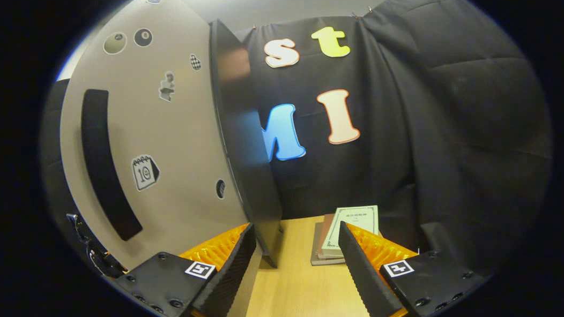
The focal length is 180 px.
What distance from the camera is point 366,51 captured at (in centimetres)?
66.3

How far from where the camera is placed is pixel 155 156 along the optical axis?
16.8 centimetres

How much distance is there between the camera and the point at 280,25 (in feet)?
2.497

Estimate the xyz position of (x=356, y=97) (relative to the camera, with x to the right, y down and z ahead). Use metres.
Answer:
(0.361, -0.343, 0.730)

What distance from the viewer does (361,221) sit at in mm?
487

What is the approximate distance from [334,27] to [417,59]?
21.95 inches

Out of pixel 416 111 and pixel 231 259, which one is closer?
pixel 231 259

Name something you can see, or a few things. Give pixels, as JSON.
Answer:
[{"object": "open cabinet door", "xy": [167, 160]}]

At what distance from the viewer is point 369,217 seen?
1.600 ft

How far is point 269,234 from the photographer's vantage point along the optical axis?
1.646 feet

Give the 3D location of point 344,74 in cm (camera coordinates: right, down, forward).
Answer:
(31.0, -48.5, 72.7)

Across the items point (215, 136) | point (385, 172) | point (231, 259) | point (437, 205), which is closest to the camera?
point (231, 259)

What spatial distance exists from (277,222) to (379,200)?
540 millimetres

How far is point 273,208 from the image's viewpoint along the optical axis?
2.040 feet

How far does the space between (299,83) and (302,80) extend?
0.072 ft

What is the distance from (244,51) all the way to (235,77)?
0.860 ft

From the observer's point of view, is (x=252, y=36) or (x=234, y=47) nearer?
(x=234, y=47)

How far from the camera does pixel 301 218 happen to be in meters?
0.808
